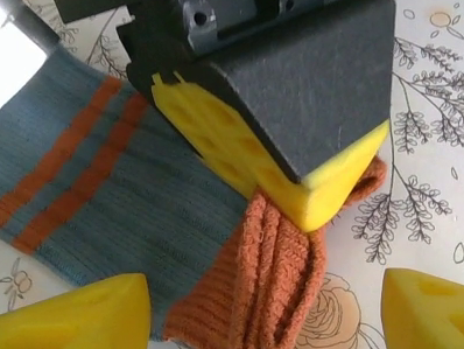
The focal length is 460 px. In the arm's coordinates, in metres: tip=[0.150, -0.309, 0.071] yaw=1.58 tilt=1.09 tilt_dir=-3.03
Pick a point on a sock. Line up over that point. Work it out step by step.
Sock: at (77, 173)
Where the gripper would land: (282, 325)
Offset right in the image ≈ -0.082 m
Offset up in the image ≈ 0.065 m
Image right, in the arm's axes = (cos(yaw), sin(yaw)) = (cos(1.58), sin(1.58)) = (-0.009, 1.000)
Image up, in the arm's axes = (-sin(yaw), cos(yaw)) = (-1.000, -0.009)
Move = offset right · image right + offset up · image up = -0.082 · (-0.009, 1.000) + 0.065 · (-1.000, -0.009) = (-0.064, -0.083) m
Goal = tip + move = (0.150, -0.309) + (-0.064, -0.083) = (0.086, -0.392) m
Distance to move = √((-0.064)² + (-0.083)²) = 0.105 m
Lined up before the move (within 0.02 m)? 0.105 ≥ 0.02, so no
